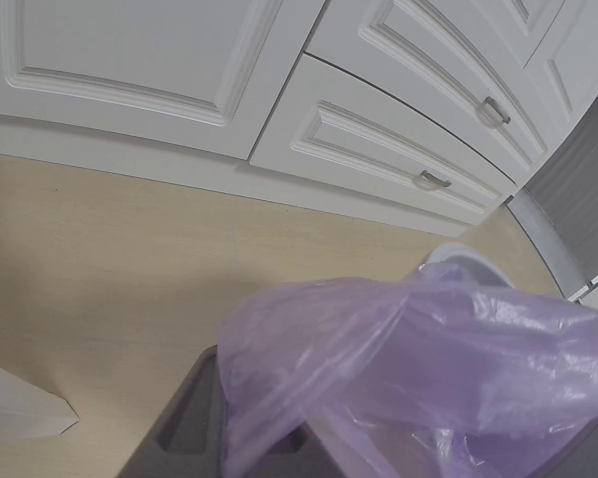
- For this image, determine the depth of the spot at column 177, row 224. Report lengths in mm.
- I'd say 362 mm.
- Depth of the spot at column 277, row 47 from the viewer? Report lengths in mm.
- I'd estimate 270 mm.
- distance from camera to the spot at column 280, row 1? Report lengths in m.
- It's 0.227 m away.
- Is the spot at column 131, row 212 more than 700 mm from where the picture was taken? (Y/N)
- N
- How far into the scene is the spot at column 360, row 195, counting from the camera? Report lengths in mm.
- Approximately 554 mm.
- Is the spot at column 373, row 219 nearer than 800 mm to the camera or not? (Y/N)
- Y
